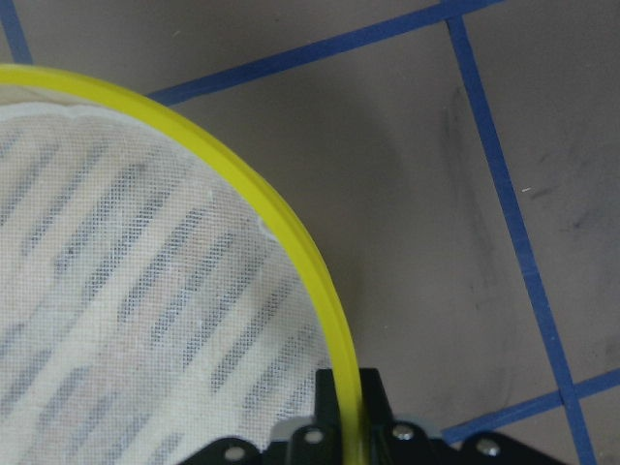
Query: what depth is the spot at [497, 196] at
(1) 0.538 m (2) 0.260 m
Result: (2)
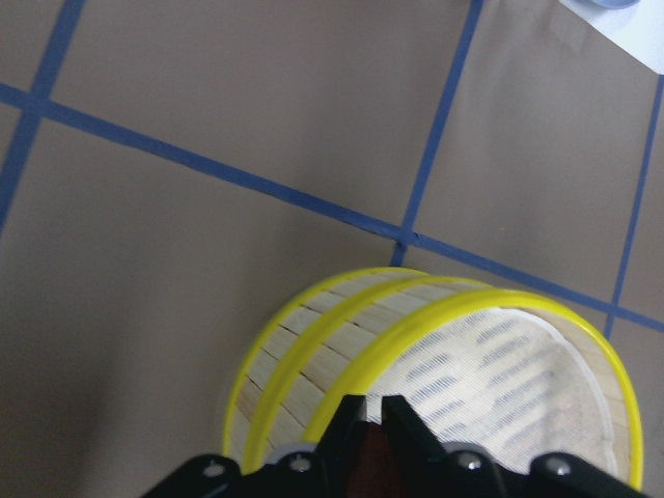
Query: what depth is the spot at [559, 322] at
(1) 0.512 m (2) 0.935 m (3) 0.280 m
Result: (3)
